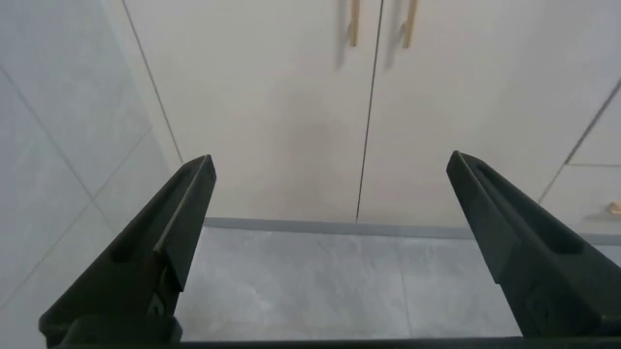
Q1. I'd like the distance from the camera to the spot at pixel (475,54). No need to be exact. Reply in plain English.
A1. Depth: 473 mm.

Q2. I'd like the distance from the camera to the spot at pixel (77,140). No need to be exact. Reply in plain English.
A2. Depth: 438 mm.

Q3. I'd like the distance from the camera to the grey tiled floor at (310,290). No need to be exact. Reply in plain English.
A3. Depth: 765 mm.

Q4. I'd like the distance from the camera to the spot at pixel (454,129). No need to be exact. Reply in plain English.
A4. Depth: 565 mm.

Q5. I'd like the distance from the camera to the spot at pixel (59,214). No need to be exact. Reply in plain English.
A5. Depth: 417 mm.

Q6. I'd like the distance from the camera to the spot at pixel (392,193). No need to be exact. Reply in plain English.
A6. Depth: 689 mm.

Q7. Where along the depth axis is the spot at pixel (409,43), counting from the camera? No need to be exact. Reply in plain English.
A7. The camera is 454 mm from the spot at pixel (409,43).

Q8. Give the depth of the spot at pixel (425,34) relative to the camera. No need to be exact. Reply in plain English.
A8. About 461 mm from the camera.

